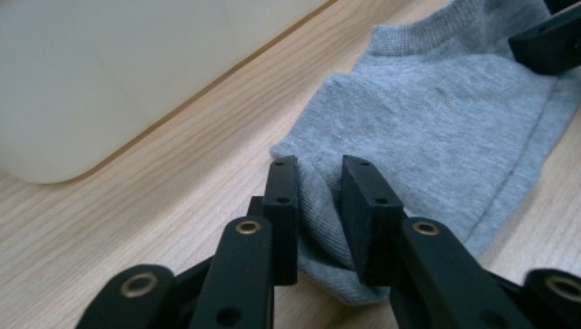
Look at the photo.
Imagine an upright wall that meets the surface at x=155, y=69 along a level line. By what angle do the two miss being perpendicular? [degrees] 88°
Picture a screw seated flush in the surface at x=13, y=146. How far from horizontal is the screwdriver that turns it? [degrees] 5°
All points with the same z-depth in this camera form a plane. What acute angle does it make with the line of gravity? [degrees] 57°
